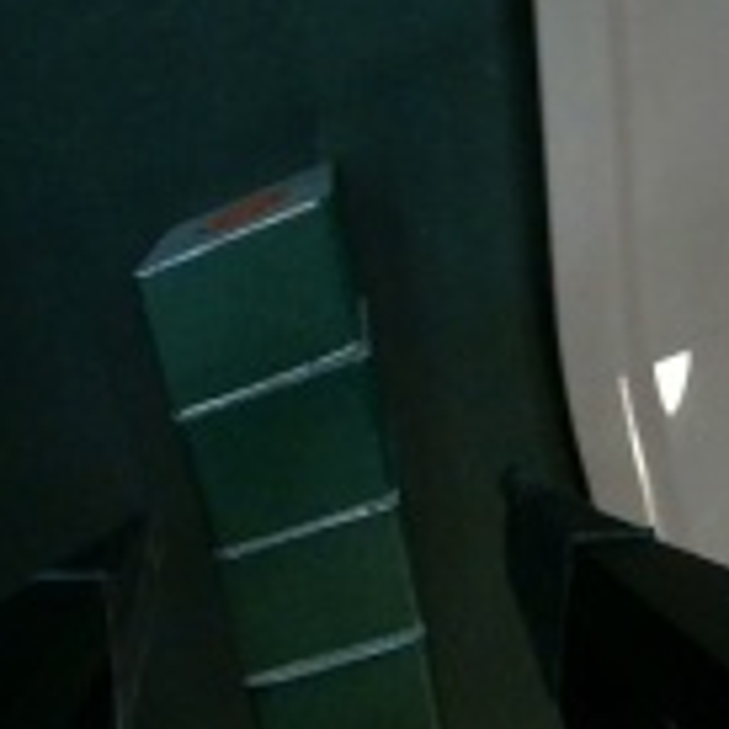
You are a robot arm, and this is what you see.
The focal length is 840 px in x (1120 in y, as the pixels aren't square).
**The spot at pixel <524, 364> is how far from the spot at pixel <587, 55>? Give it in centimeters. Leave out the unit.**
5.5

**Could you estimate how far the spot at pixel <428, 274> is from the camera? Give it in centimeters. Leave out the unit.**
20.4

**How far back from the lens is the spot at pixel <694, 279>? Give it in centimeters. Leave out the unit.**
20.3

